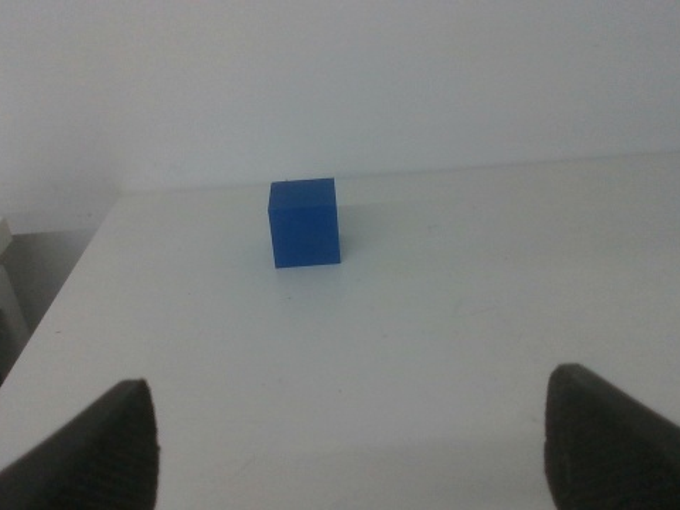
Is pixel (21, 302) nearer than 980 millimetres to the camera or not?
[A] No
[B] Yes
B
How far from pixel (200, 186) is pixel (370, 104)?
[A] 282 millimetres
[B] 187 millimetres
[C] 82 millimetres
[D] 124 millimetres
B
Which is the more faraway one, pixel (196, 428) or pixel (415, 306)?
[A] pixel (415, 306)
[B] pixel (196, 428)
A
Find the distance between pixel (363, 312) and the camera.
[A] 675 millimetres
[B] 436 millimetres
B
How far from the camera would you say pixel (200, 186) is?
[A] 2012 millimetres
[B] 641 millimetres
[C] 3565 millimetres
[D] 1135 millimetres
B
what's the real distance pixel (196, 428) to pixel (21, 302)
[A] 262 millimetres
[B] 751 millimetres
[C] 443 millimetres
C
